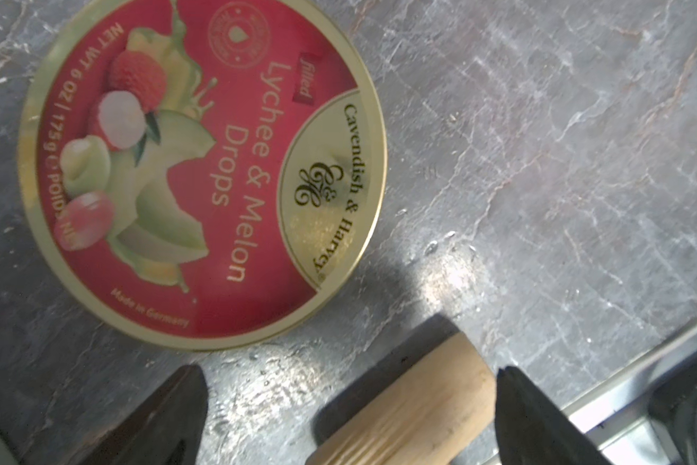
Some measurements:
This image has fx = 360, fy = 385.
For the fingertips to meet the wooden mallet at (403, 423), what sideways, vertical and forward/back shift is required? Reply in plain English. The gripper-frame move from the fingertips to the wooden mallet at (403, 423) is 2.0 centimetres to the right, 3.0 centimetres down and 1.0 centimetres forward.
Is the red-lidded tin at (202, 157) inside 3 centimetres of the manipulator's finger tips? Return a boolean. False
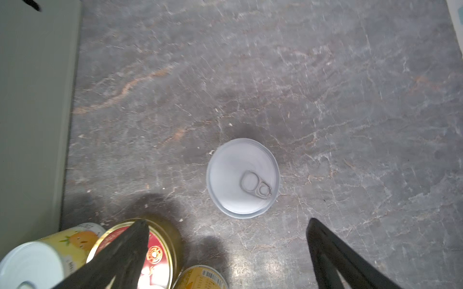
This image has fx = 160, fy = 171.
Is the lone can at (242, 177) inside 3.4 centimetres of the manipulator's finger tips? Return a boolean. False
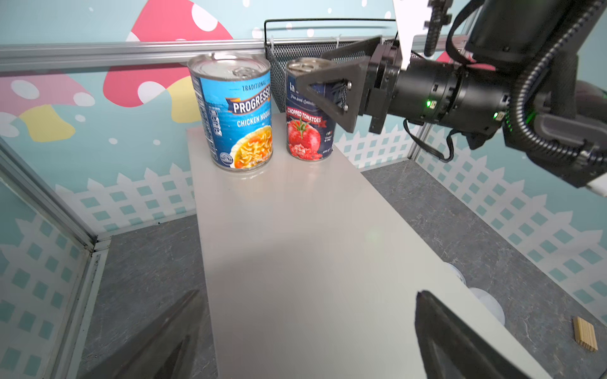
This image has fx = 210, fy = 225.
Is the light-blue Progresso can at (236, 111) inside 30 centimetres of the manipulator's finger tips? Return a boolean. True
